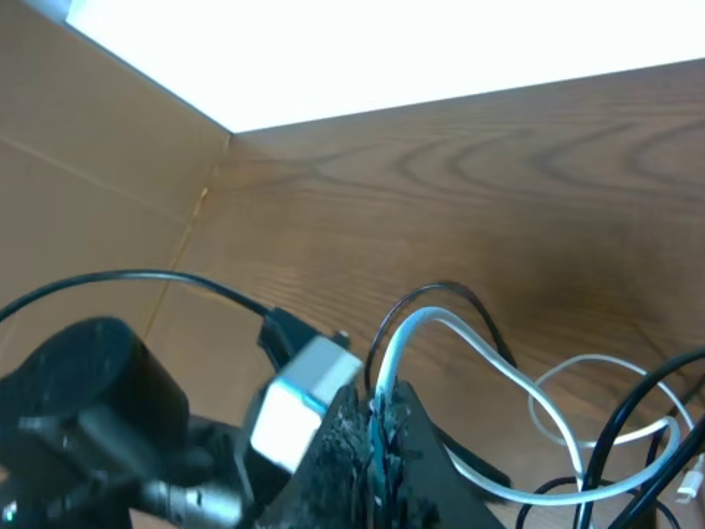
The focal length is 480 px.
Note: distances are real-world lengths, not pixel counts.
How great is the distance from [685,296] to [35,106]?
94.4cm

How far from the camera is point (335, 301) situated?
2.106 feet

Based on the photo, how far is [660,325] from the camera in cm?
38.4

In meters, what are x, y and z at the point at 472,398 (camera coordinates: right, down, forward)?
(0.118, 0.133, 0.467)

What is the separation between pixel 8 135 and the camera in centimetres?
77.8

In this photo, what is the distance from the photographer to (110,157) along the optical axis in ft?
2.906

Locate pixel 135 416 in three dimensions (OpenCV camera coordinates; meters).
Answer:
(-0.094, 0.066, 0.208)

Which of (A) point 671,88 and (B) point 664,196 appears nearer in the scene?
(B) point 664,196

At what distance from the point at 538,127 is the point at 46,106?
78.2 cm

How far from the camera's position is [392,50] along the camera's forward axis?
23.24 inches

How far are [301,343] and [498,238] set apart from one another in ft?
1.184

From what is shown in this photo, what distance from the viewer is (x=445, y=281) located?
53.8cm

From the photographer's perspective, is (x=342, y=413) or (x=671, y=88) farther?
(x=671, y=88)

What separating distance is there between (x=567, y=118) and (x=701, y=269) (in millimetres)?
216

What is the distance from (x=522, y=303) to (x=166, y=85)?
2.616 feet

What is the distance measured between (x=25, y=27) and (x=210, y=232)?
43.9cm

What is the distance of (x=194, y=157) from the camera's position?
3.267ft

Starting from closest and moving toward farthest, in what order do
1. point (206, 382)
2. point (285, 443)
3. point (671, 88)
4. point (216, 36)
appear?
1. point (285, 443)
2. point (671, 88)
3. point (216, 36)
4. point (206, 382)

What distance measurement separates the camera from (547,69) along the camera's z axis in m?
0.526

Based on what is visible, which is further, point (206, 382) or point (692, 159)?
point (206, 382)

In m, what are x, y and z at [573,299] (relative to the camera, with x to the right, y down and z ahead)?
(0.206, 0.032, 0.437)

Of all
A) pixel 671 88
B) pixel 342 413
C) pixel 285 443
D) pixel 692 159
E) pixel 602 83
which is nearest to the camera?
pixel 342 413

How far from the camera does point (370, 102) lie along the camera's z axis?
2.368 ft
